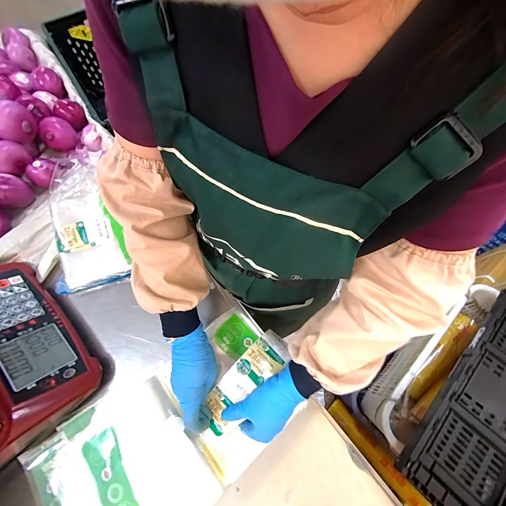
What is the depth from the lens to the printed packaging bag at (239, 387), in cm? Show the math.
Edges: (280, 338), (209, 427)
Actual span across the line of sight ≈ 20.2 cm
Span in pixels = √((280 - 209)² + (427 - 338)²) = 114 px
Focal length ≈ 250 px
Distance from the camera = focal length × actual span / span in pixels = 250 × 20.2 / 114 = 44.3 cm
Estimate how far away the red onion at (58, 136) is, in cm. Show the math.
Edges: (38, 134), (77, 134)
Actual span across the line of sight ≈ 10.4 cm
Span in pixels = 77 - 38 = 39 px
Distance from the camera = focal length × actual span / span in pixels = 250 × 10.4 / 39 = 66.7 cm
